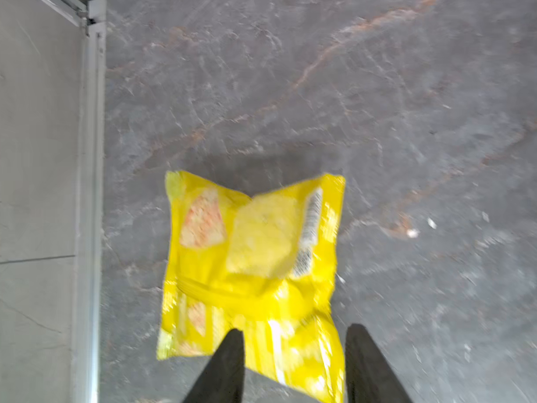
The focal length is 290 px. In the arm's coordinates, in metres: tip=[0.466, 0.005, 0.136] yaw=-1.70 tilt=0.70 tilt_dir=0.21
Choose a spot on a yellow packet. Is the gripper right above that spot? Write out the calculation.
Yellow packet: pixel (253, 250)
Spot straight below the gripper: (340, 286)
Error right in the picture ≈ -0.046 m
Error up in the picture ≈ 0.026 m
Picture right, in the arm's axes = (cos(yaw), sin(yaw)) = (cos(-1.70), sin(-1.70)) = (-0.129, -0.992)
Picture up, in the arm's axes = (-sin(yaw), cos(yaw)) = (0.992, -0.129)
Move = error right × picture right + error up × picture up = -0.046 × (-0.129, -0.992) + 0.026 × (0.992, -0.129) = (0.032, 0.042) m
Target = tip + move = (0.466, 0.005) + (0.032, 0.042) = (0.498, 0.047) m
Length of the move = √(0.032² + 0.042²) = 0.053 m
Lined up (within 0.02 m)? 0.053 ≥ 0.02, so no
